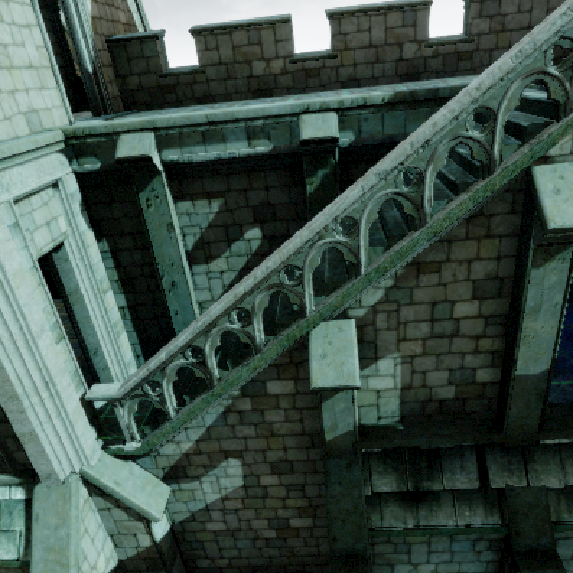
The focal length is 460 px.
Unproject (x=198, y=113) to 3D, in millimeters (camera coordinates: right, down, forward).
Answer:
(-1532, -3008, 8382)

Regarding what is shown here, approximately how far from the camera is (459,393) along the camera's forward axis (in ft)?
26.1

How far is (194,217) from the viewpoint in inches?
376

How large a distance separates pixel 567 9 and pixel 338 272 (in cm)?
434

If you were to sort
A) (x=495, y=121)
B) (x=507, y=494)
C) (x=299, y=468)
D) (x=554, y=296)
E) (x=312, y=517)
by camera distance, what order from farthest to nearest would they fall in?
(x=312, y=517), (x=299, y=468), (x=507, y=494), (x=554, y=296), (x=495, y=121)

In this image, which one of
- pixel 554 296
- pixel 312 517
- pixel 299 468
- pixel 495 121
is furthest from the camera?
pixel 312 517

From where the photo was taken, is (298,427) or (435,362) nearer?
(435,362)

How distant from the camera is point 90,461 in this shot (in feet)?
27.3

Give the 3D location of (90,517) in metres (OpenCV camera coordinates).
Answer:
(-3.70, 4.38, 8.55)

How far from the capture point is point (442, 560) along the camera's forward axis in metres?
8.40

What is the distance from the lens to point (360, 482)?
7995mm

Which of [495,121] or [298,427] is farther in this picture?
[298,427]

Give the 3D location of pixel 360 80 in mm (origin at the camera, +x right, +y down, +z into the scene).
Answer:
(1807, -4980, 11559)

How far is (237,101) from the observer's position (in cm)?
1179

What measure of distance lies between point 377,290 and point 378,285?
100 mm

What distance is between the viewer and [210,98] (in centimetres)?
1198

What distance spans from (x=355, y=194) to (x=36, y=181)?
5.38m

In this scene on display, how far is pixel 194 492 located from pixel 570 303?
458 inches

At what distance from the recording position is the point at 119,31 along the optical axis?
12.4m

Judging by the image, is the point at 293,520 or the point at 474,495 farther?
the point at 293,520

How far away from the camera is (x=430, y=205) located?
21.4 feet

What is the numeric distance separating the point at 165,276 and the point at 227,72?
5427mm

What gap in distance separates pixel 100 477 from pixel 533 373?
7752 millimetres
